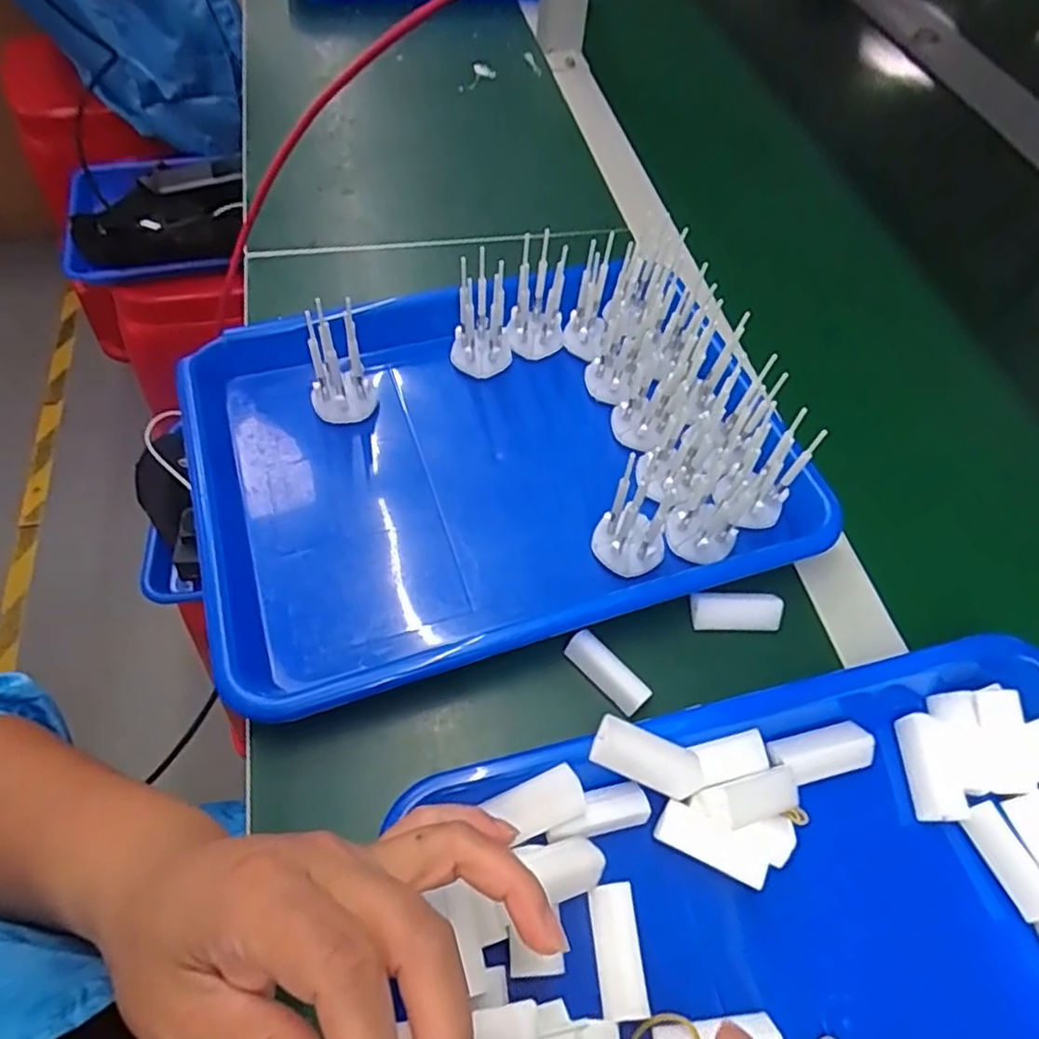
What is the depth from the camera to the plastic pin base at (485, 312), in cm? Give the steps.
Edges: (480, 246), (493, 377)
Real span across the line of sight ≈ 8.2 cm
Span in pixels = √((493 - 480)² + (377 - 246)²) = 132 px
Focal length ≈ 660 px
Depth = focal length · real span / span in pixels = 660 · 8.2 / 132 = 41.0 cm
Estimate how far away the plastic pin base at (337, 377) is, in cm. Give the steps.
Edges: (346, 300), (355, 424)
Real span across the line of sight ≈ 7.1 cm
Span in pixels = √((355 - 346)² + (424 - 300)²) = 124 px
Depth = focal length · real span / span in pixels = 660 · 7.1 / 124 = 37.8 cm
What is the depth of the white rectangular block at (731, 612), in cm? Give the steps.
Edges: (690, 612), (783, 612)
Real span across the line of sight ≈ 4.9 cm
Span in pixels = 783 - 690 = 93 px
Depth = focal length · real span / span in pixels = 660 · 4.9 / 93 = 34.8 cm
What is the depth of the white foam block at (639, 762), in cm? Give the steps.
Edges: (595, 736), (703, 785)
Real span across the line of sight ≈ 5.1 cm
Span in pixels = √((703 - 595)² + (785 - 736)²) = 119 px
Depth = focal length · real span / span in pixels = 660 · 5.1 / 119 = 28.3 cm
